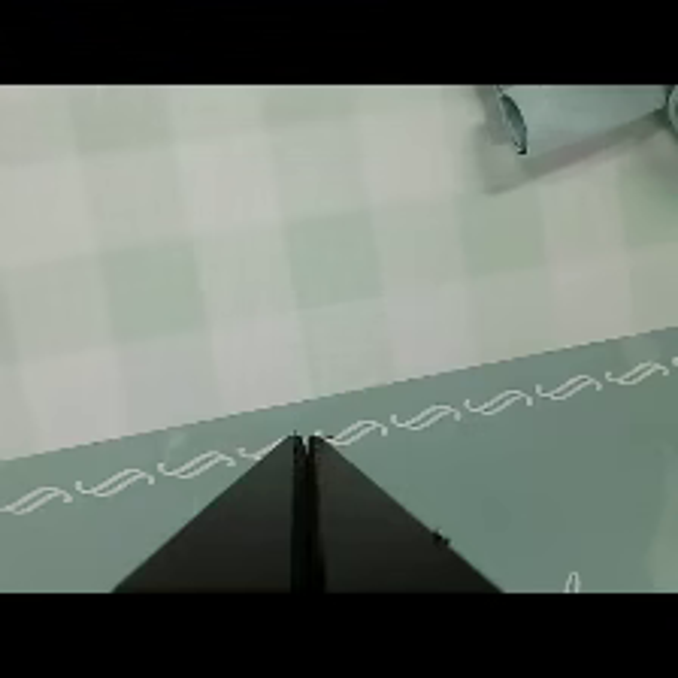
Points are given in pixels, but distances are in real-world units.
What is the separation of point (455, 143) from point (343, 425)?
13.4cm

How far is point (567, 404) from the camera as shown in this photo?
33.8cm

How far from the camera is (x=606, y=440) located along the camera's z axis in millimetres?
342

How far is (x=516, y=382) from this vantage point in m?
0.33

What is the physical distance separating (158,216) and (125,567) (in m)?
0.15

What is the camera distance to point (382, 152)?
0.32m

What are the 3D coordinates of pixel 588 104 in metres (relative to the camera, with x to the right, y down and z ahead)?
(0.121, -0.109, 0.322)

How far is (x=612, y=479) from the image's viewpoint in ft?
1.13

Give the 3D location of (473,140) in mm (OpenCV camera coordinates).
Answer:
(69, -93, 321)

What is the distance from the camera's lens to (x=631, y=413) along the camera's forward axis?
0.34m

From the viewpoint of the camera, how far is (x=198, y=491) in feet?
1.03

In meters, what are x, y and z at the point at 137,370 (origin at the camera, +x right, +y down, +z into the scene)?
(-0.075, 0.008, 0.307)

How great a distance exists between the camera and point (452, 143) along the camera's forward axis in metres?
0.32

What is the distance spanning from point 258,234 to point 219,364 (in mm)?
58

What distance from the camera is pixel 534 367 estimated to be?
0.33 m

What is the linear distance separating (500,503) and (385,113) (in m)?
0.18

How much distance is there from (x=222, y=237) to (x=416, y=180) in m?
0.09
